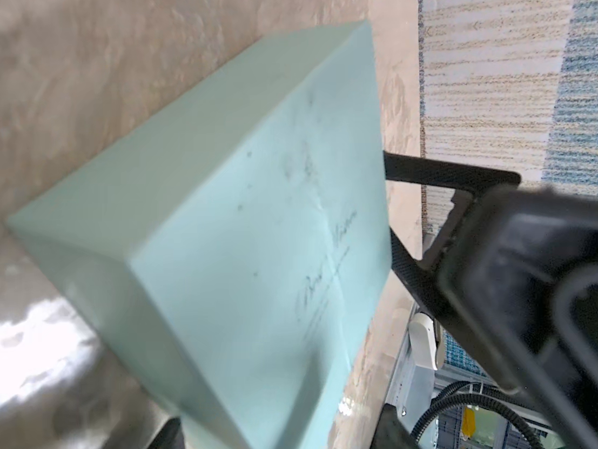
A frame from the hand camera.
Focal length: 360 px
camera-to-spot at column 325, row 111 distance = 8.8 centimeters
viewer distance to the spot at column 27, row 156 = 6.2 centimeters
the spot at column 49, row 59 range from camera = 6.3 centimeters
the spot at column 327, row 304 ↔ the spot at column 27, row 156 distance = 7.4 centimeters
